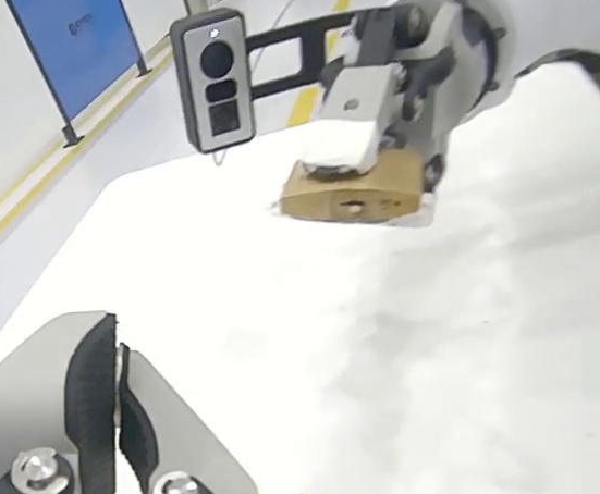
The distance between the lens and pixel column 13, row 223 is 103.2 inches.
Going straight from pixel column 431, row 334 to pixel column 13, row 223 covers 108.7 inches.
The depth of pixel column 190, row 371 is 15.6 inches.
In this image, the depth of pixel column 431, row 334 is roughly 15.1 inches.
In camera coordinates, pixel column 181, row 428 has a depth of 3.9 inches.
